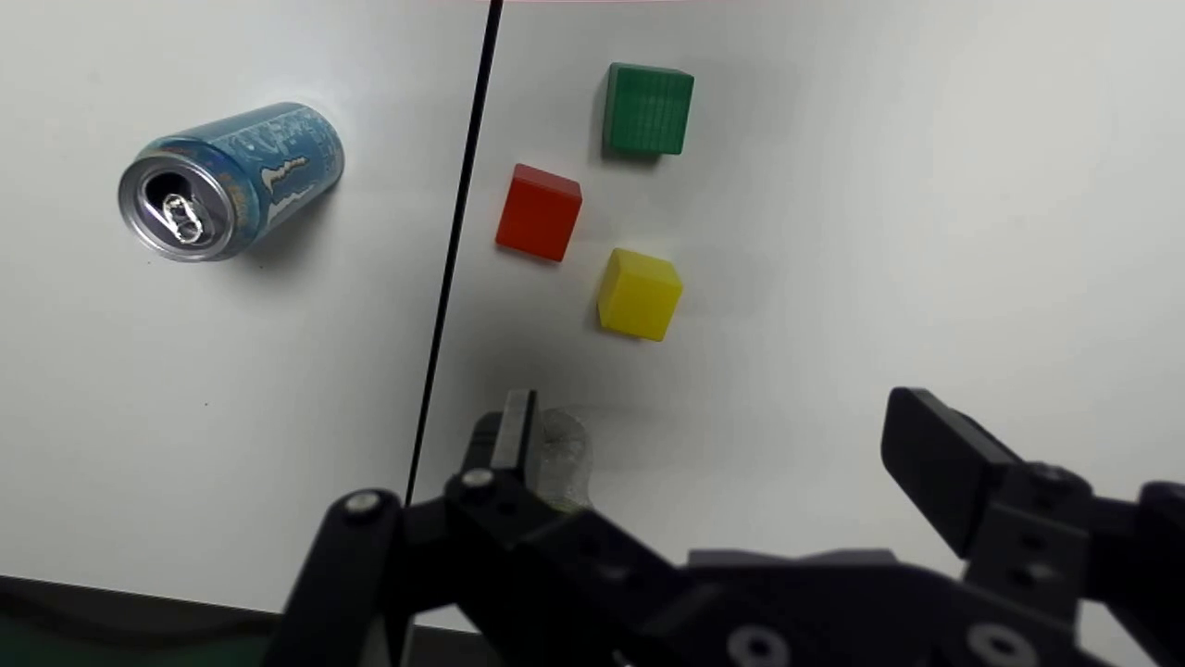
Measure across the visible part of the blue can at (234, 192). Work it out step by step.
Actual size ≈ 6.8 cm
Edge pixels: (214, 122), (250, 244)
Apparent size = √((250 − 214)² + (244 − 122)²) = 127 px
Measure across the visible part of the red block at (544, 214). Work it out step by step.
Actual size ≈ 4.9 cm
Edge pixels: (506, 203), (574, 223)
Apparent size = √((574 − 506)² + (223 − 203)²) = 71 px
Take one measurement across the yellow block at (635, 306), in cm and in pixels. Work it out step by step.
Actual size ≈ 6.1 cm
Edge pixels: (628, 334), (650, 257)
Apparent size = √((650 − 628)² + (334 − 257)²) = 80 px
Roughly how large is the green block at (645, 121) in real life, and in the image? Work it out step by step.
Actual size ≈ 5.2 cm
Edge pixels: (642, 152), (652, 68)
Apparent size = √((652 − 642)² + (152 − 68)²) = 85 px
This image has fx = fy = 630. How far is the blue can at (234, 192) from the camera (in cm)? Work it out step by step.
Distance from the camera = focal length × actual size / apparent size = 630 × 6.8 / 127 = 33.7 cm
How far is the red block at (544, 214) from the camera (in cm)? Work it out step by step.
Distance from the camera = focal length × actual size / apparent size = 630 × 4.9 / 71 = 43.5 cm
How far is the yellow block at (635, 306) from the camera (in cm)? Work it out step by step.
Distance from the camera = focal length × actual size / apparent size = 630 × 6.1 / 80 = 48.0 cm
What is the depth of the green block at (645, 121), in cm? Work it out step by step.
Distance from the camera = focal length × actual size / apparent size = 630 × 5.2 / 85 = 38.5 cm
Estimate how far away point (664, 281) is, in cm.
46.6
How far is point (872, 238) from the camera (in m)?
0.509
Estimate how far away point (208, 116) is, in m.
0.446
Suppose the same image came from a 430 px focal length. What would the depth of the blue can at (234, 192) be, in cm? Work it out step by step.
Distance from the camera = focal length × actual size / apparent size = 430 × 6.8 / 127 = 23.0 cm
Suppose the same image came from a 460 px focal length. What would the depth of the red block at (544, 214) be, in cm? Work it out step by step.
Distance from the camera = focal length × actual size / apparent size = 460 × 4.9 / 71 = 31.7 cm
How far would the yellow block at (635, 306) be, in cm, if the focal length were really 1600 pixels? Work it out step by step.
Distance from the camera = focal length × actual size / apparent size = 1600 × 6.1 / 80 = 122.0 cm
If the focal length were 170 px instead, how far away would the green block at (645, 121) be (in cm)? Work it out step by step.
Distance from the camera = focal length × actual size / apparent size = 170 × 5.2 / 85 = 10.4 cm
